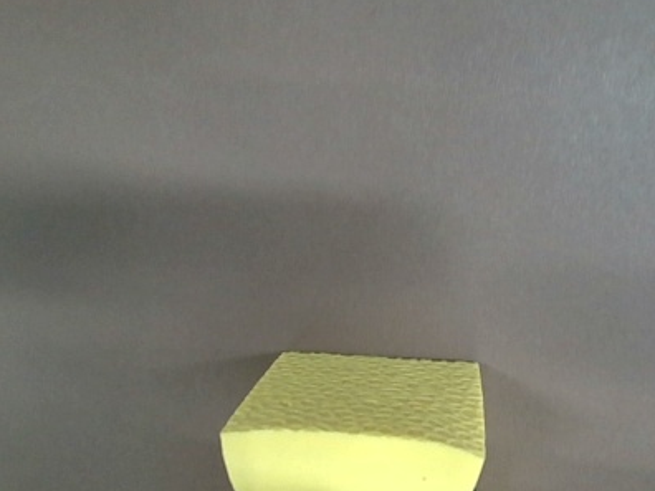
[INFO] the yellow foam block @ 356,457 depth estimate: 5.1 in.
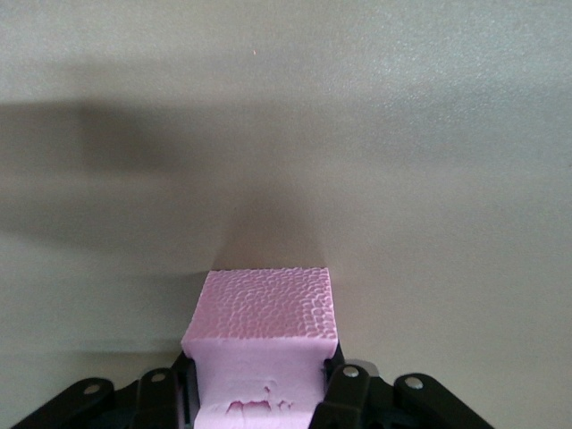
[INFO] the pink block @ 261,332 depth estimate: 5.1 in.
